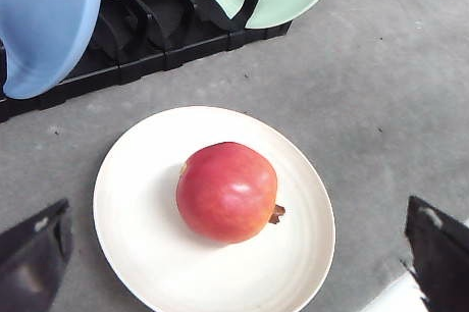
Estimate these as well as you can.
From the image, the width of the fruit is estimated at eight centimetres.
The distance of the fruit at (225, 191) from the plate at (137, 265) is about nine centimetres.
